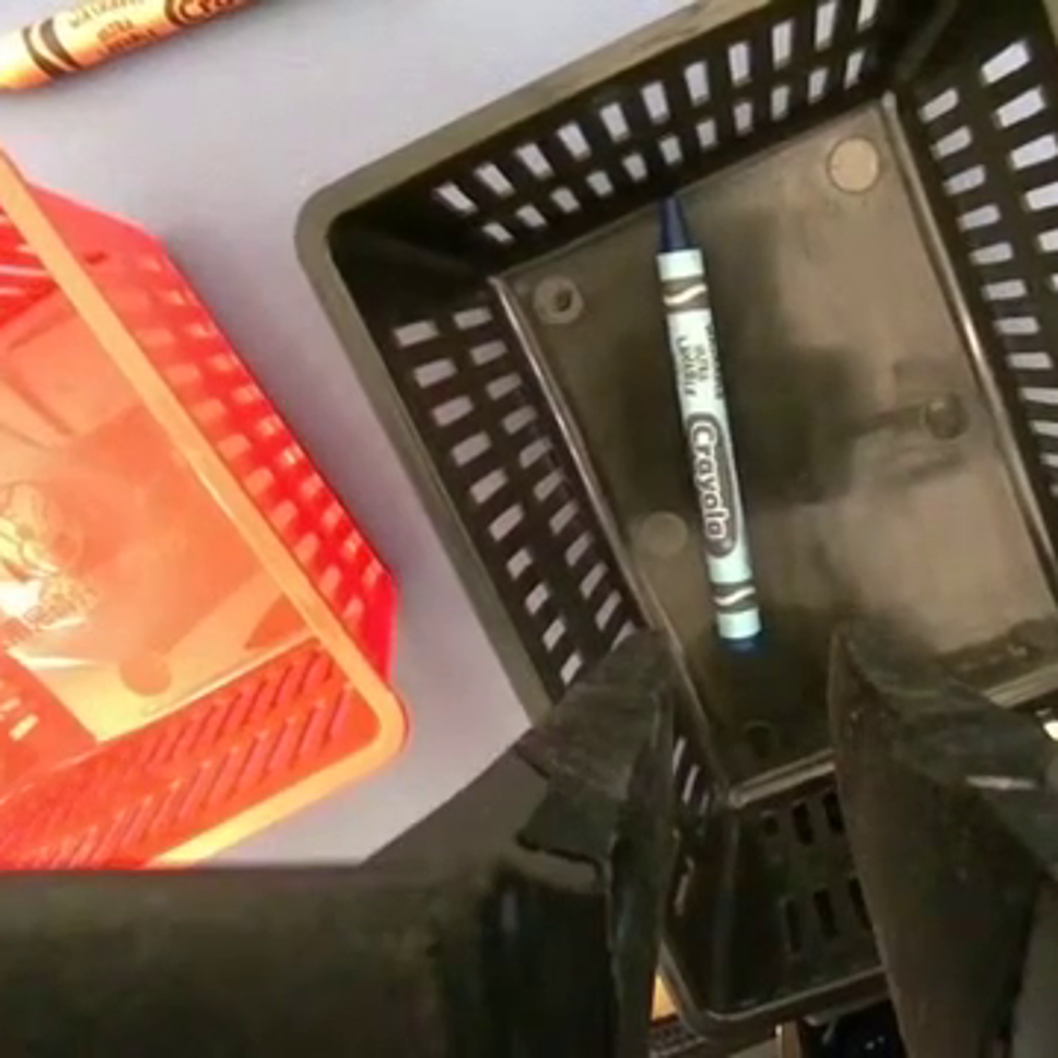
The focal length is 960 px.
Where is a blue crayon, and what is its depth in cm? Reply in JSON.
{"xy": [706, 465], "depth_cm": 18.6}
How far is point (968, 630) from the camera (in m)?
0.204
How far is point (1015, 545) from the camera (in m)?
0.199
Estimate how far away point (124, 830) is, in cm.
18.1
